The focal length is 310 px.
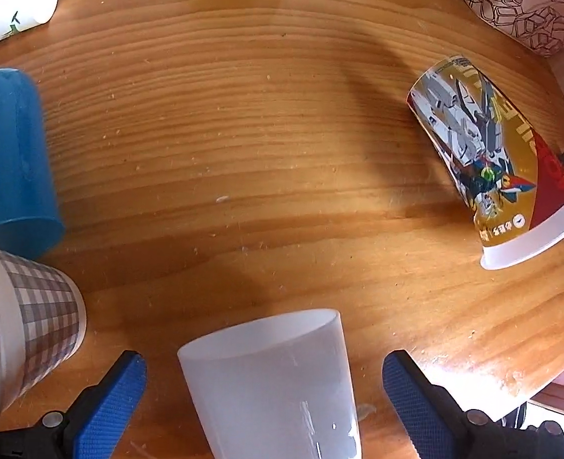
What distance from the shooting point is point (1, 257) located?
0.230ft

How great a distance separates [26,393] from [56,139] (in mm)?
150

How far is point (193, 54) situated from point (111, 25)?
7.5 centimetres

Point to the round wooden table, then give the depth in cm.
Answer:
(261, 144), 16.1 cm

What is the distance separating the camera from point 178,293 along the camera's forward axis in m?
0.14

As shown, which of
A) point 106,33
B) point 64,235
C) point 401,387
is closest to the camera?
point 401,387

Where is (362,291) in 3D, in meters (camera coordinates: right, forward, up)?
(0.044, 0.159, -0.032)

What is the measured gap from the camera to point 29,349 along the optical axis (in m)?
0.07

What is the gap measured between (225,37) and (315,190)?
0.12 m

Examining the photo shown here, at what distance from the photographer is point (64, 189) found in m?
0.14

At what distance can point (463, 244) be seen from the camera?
0.18m

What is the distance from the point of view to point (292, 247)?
0.509 feet

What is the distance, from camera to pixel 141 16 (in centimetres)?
16.3

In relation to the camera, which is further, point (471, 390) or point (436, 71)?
point (471, 390)

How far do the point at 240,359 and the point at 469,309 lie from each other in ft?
0.53

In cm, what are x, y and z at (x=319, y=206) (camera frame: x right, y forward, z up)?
(2.0, 16.2, 1.2)

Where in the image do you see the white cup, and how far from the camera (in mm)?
[279,414], 89 mm

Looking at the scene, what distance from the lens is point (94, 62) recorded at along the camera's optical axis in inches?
5.96

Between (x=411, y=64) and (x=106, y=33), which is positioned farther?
(x=411, y=64)
